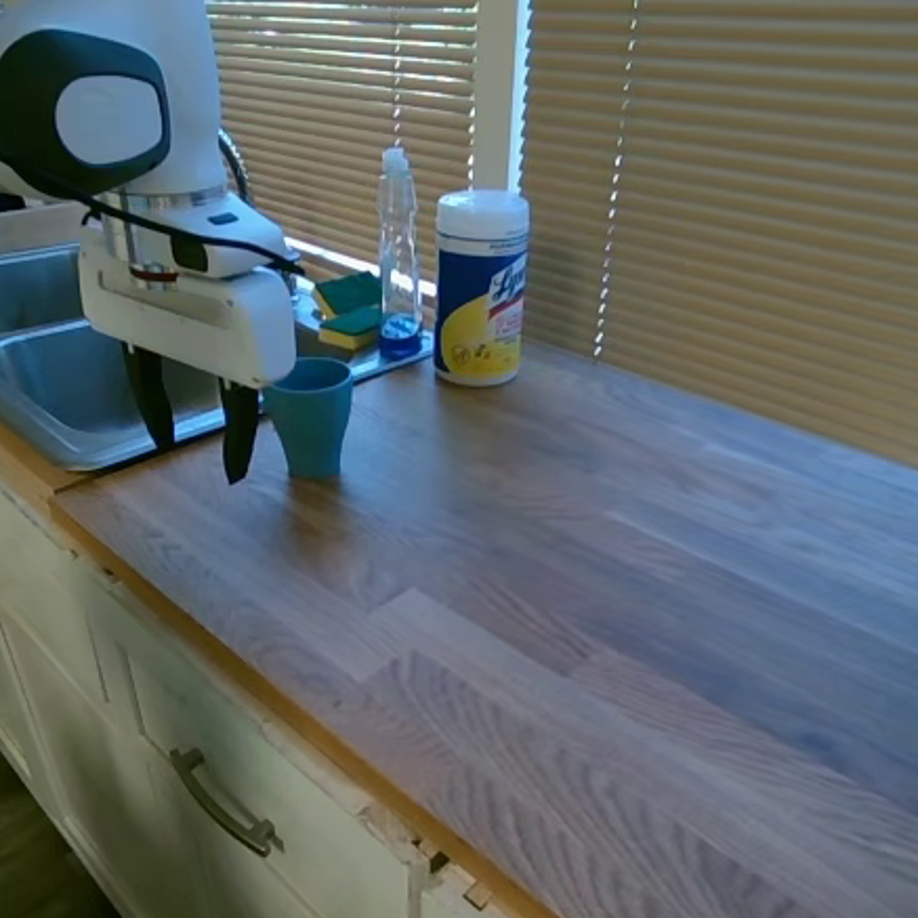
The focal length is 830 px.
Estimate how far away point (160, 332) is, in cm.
60.9
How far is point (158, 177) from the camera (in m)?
0.52
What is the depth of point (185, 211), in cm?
53.8
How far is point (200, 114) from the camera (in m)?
0.52
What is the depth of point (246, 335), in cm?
54.8
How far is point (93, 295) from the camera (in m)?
0.64
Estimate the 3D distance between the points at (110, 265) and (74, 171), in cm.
16.6
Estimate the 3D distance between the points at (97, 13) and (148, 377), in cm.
26.7
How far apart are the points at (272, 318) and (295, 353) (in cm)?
3.4
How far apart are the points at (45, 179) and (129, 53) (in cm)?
8.4
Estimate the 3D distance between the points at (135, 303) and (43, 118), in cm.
19.2
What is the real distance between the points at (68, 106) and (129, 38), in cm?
6.6
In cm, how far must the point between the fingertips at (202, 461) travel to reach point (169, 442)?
4.1
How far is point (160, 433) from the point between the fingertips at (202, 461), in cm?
4.4
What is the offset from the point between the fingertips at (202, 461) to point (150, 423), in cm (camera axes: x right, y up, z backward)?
-4.3, 3.1, -0.1
